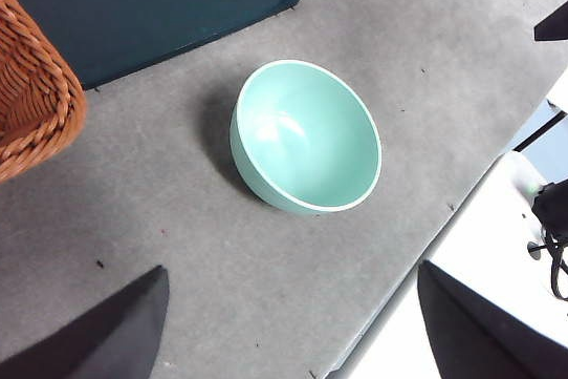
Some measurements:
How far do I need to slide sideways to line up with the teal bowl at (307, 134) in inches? 0.4 inches right
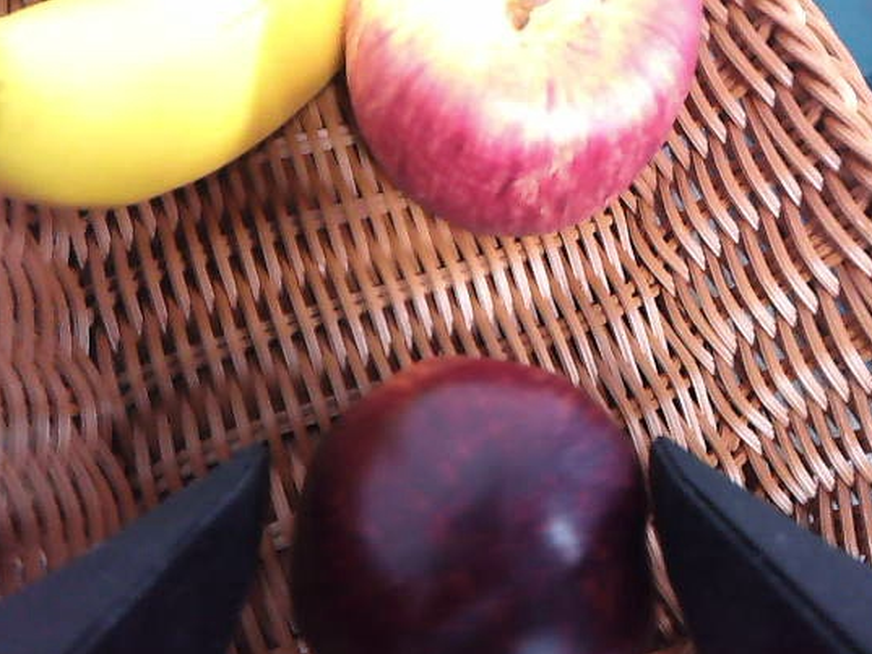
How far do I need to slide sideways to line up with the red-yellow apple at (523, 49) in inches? 0.4 inches right
